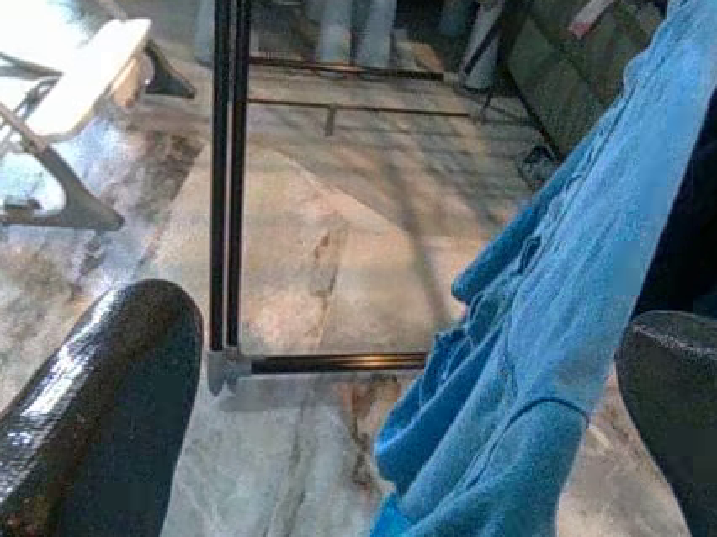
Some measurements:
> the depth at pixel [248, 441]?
84.2 cm
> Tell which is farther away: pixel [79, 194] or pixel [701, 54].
pixel [79, 194]
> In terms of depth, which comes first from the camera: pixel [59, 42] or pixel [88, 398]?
pixel [88, 398]
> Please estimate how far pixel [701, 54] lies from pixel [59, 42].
131.6 cm
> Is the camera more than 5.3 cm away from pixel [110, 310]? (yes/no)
yes
